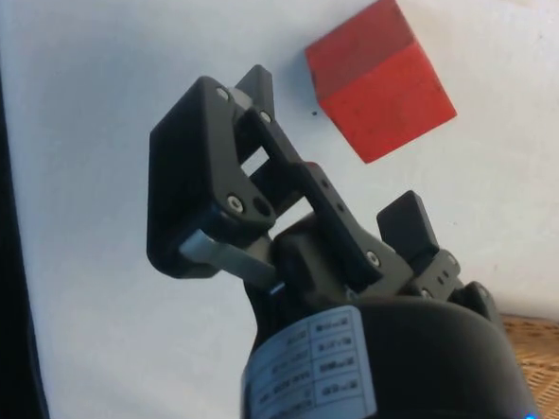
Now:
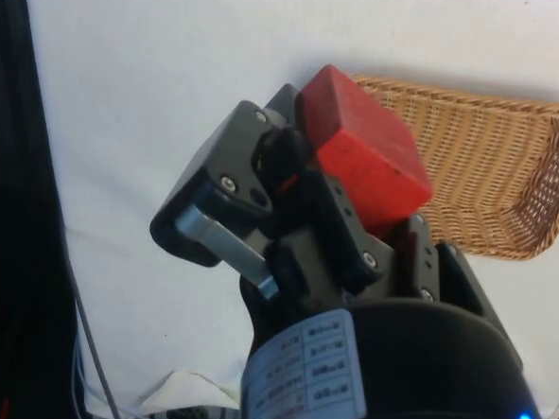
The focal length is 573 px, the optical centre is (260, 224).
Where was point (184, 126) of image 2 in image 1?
[213, 344]
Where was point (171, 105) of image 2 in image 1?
[199, 324]
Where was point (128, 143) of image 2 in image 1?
[139, 358]
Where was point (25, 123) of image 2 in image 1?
[6, 194]
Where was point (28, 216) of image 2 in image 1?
[6, 289]
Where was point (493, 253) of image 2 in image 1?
out of view
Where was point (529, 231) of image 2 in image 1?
out of view
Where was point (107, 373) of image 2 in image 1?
out of view
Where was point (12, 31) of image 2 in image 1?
out of view
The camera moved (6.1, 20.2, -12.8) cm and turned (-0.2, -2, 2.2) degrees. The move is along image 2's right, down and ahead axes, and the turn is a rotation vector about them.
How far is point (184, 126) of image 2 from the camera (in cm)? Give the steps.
In image 1: (213, 344)
Lens distortion: small
Without the rotation = (213, 344) rotated by (0.2, 2, -2.2) degrees = (238, 343)
Shift in y = 343 - 126 = 217 px
Pixels from centre = 343 - 224 = 119 px
Depth = (focal length * move down - pixels from centre * move ahead) / shift = (573 * 20.2 - 119 * (-12.8)) / 217 = (11574.6 - (-1523.2)) / 217 = 13097.8 / 217 = 60.4 cm
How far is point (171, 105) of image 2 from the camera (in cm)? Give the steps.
In image 1: (199, 324)
Lens distortion: small
Without the rotation = (199, 324) rotated by (0.2, 2, -2.2) degrees = (223, 324)
Shift in y = 324 - 105 = 219 px
Pixels from centre = 324 - 224 = 100 px
Depth = (focal length * move down - pixels from centre * move ahead) / shift = (573 * 20.2 - 100 * (-12.8)) / 219 = (11574.6 - (-1280)) / 219 = 12854.6 / 219 = 58.7 cm
